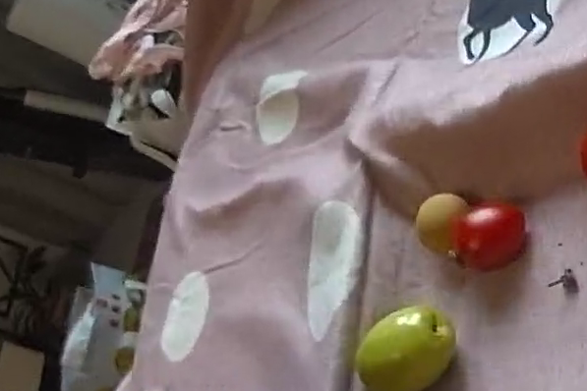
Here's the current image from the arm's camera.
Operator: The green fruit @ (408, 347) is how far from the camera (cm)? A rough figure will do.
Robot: about 24 centimeters
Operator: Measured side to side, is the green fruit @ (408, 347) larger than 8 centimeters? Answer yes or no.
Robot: no
